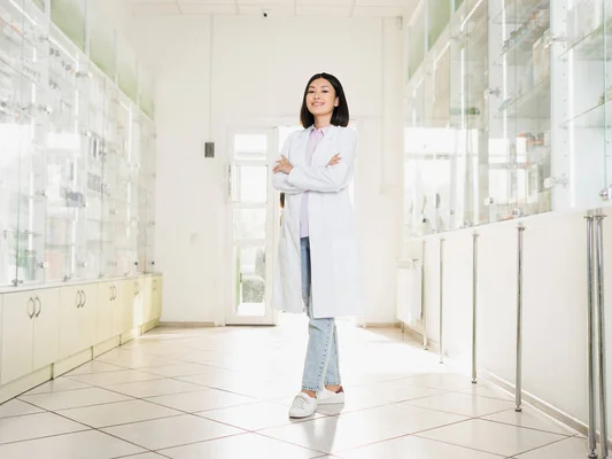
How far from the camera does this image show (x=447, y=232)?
4.34 metres

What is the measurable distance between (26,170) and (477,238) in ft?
8.13

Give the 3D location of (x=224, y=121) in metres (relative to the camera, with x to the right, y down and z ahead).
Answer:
(-0.88, -1.17, 7.20)

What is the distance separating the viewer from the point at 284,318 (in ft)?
26.7

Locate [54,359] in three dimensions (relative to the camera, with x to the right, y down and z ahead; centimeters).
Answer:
(-141, 73, 376)

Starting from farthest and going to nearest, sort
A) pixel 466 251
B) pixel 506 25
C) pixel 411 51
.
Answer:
pixel 411 51
pixel 466 251
pixel 506 25

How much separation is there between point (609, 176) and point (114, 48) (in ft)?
14.2

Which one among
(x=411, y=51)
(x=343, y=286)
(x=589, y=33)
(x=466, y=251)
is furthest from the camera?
(x=411, y=51)

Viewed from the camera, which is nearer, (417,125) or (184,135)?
(417,125)

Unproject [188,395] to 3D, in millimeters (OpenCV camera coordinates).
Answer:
(-580, 822, 3317)

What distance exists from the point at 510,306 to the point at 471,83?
1425 mm

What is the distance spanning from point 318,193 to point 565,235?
106 cm

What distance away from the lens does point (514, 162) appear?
321 centimetres

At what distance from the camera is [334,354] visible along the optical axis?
10.2 feet

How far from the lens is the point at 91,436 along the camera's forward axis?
2.50 metres

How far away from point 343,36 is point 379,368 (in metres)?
4.24

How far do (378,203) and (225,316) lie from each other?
202 cm

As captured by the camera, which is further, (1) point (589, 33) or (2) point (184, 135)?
(2) point (184, 135)

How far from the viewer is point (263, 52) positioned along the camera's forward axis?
724 centimetres

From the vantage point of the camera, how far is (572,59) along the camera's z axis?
2595 millimetres

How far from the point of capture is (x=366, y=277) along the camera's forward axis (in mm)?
7107

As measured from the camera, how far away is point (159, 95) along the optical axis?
717cm

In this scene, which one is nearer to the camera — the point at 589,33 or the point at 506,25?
the point at 589,33
